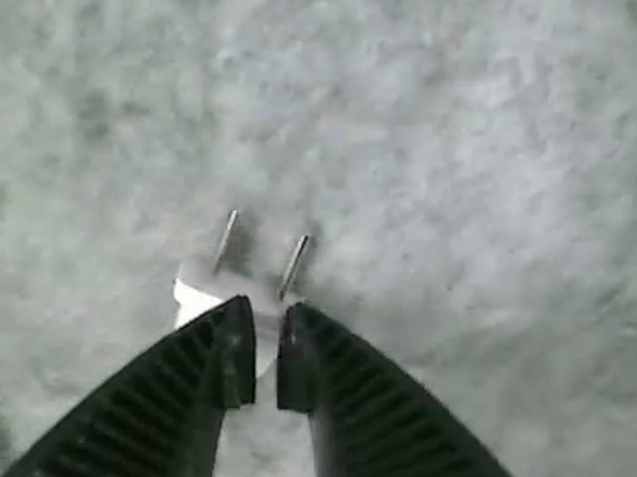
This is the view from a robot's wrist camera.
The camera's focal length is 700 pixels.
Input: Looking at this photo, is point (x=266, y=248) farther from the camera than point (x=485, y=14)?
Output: Yes.
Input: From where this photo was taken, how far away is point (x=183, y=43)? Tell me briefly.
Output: Around 113 mm.
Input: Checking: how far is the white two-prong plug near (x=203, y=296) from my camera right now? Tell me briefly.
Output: The white two-prong plug near (x=203, y=296) sits about 134 mm away.
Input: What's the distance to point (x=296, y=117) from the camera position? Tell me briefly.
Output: About 120 mm.
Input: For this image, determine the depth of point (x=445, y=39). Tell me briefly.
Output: About 114 mm from the camera.
